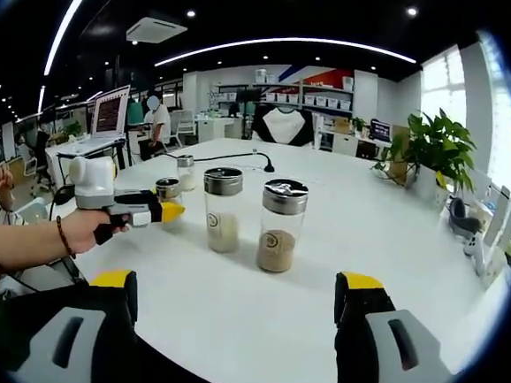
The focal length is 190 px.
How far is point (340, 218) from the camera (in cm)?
36.5
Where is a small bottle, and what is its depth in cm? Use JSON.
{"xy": [286, 195], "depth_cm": 19.4}
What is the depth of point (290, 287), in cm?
21.7
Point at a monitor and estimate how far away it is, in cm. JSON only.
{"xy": [110, 104], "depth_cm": 68.7}
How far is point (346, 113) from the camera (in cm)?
389.1
